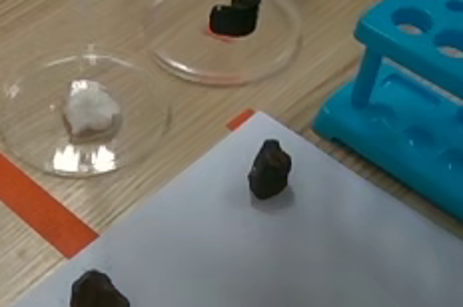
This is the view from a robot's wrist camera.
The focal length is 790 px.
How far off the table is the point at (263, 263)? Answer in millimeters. roughly 0 millimetres
